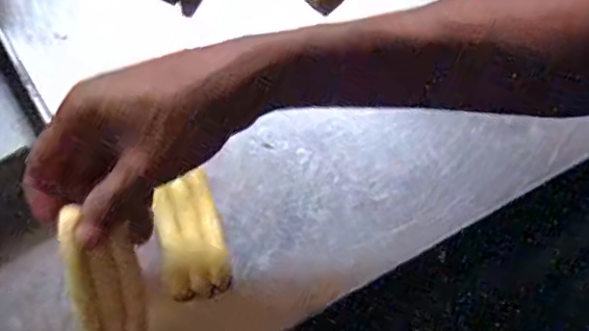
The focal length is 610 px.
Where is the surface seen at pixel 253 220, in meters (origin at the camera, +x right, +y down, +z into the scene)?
(-0.031, 0.041, 0.459)

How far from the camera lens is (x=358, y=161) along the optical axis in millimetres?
464

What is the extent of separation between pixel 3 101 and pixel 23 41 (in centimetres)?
6.1

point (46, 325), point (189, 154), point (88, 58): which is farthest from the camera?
point (88, 58)

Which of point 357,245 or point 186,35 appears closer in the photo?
point 357,245

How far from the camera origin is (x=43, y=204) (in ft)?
1.167

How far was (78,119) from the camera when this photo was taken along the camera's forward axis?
0.328 meters

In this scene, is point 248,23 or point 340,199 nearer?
point 340,199

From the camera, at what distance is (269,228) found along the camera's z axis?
17.97 inches

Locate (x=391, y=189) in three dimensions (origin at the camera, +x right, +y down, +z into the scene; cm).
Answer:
(7.4, 1.9, 46.3)

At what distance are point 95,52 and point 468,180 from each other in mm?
324

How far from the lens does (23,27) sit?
20.51 inches

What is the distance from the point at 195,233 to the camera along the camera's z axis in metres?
0.443

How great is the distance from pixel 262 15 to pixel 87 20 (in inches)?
5.90

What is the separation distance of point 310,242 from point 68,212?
6.97 inches

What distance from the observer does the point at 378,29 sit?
12.39 inches

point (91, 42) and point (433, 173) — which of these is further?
point (91, 42)

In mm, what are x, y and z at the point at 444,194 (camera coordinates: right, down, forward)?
(115, 22, 466)

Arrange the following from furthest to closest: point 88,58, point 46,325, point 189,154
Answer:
1. point 88,58
2. point 46,325
3. point 189,154

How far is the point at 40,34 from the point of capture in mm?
519

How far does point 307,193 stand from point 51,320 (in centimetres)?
20.4

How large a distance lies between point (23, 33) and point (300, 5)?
0.236 metres

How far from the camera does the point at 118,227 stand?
1.158 ft
